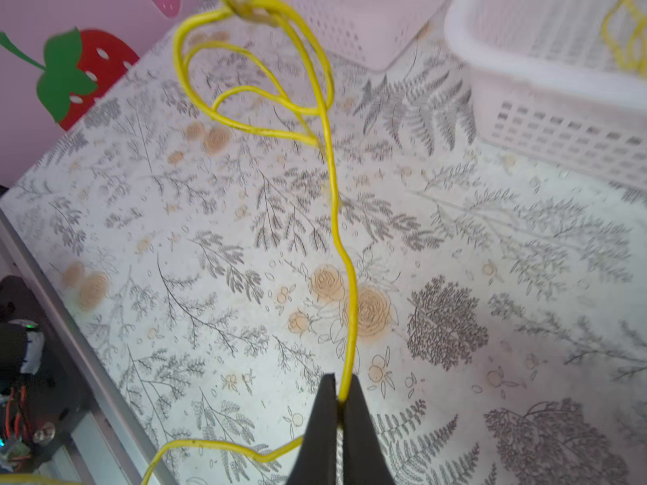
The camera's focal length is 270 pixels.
Along the camera's optical axis, how much farther is the point at (72, 441) than the point at (544, 188), in centimeters?
Approx. 4.1 cm.

Let me know the depth of the point at (438, 351). In centimeters, please.
Approx. 19.5 cm.

Give me the range from the camera to the point at (162, 240). In centimeters, please.
Approx. 30.3 cm.

